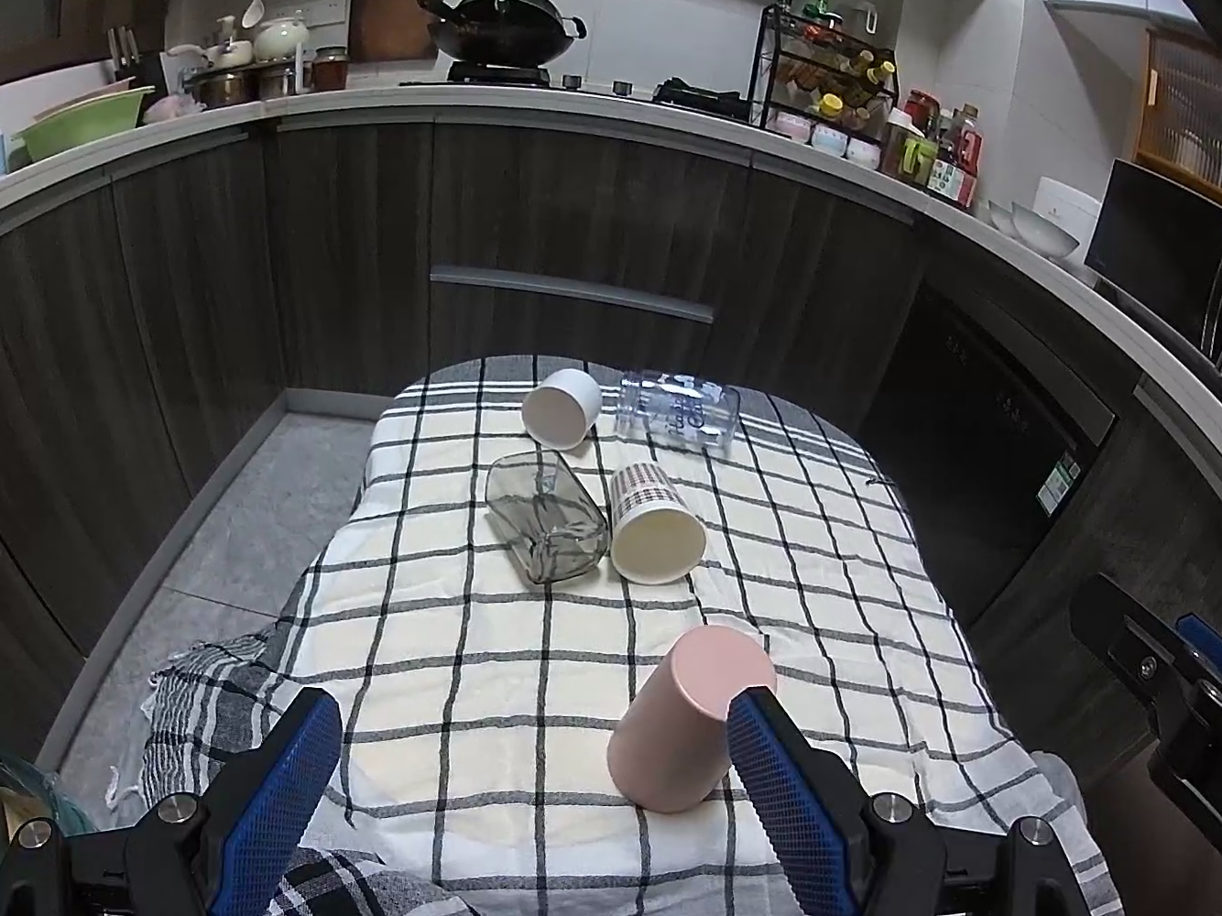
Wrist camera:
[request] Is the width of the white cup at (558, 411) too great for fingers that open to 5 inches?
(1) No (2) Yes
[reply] 1
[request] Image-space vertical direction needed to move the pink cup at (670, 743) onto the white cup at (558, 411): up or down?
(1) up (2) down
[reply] 1
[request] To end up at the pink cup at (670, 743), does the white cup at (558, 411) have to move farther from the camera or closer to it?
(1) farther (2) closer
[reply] 2
